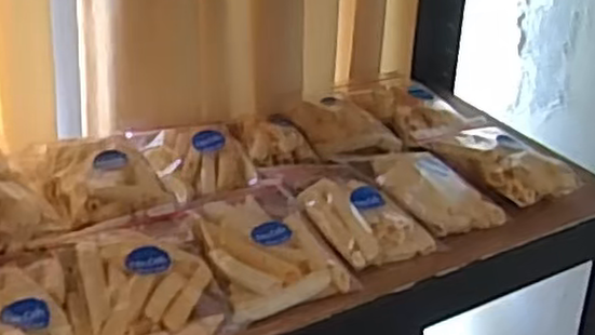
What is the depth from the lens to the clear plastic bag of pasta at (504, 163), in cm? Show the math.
Opposite edges: (448, 135), (565, 195)
Real span across the line of sight ≈ 12.3 cm
Span in pixels = √((565 - 448)² + (195 - 135)²) = 131 px
Focal length ≈ 770 px
Distance from the camera = focal length · real span / span in pixels = 770 · 12.3 / 131 = 72.3 cm
